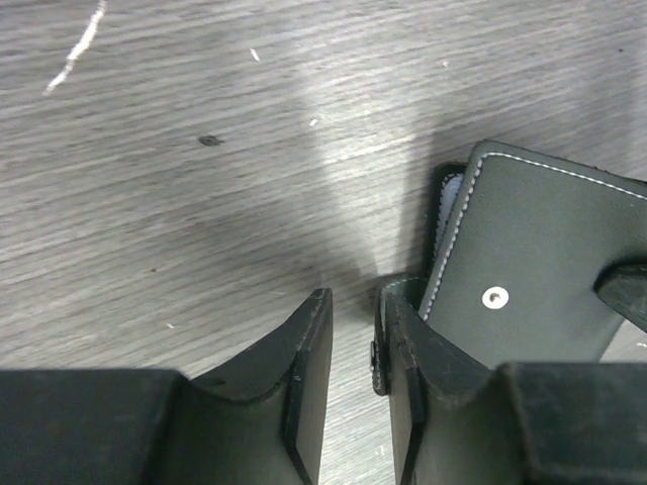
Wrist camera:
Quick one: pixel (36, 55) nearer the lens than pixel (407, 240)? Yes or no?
Yes
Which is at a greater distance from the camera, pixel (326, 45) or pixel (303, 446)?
pixel (326, 45)
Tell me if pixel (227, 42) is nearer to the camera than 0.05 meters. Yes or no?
No
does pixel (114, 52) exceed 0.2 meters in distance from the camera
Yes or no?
No
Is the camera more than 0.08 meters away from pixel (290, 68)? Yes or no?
Yes
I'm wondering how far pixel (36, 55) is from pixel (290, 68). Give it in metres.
0.060
